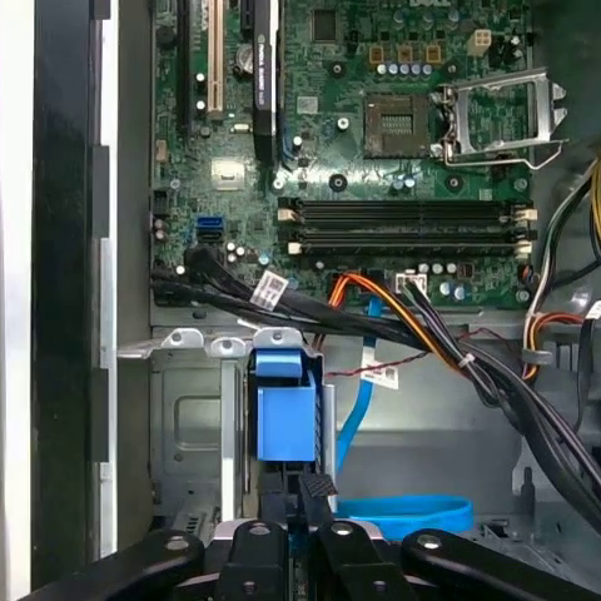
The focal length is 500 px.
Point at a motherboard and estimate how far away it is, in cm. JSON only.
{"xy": [322, 150], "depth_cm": 32.7}
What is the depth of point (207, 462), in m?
0.336
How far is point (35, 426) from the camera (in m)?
0.164
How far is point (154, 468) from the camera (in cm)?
33.6
